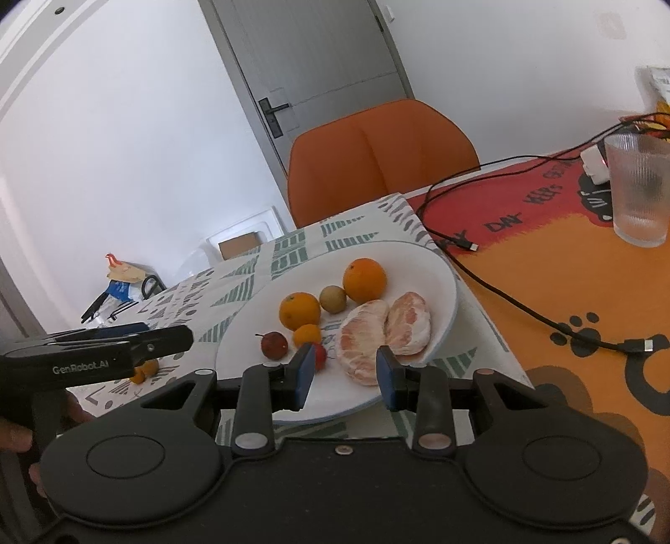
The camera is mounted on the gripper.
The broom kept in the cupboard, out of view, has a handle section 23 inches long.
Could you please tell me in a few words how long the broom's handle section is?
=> 23 inches
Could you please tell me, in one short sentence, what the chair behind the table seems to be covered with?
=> It seems to be covered with leather or a leather-like material.
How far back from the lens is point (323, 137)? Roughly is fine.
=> 29 inches.
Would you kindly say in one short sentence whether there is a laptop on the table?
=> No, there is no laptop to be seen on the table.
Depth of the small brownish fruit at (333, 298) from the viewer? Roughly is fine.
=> 11 inches.
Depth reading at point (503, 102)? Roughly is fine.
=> 31 inches.
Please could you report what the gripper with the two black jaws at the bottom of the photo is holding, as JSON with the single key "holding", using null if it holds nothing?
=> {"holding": null}
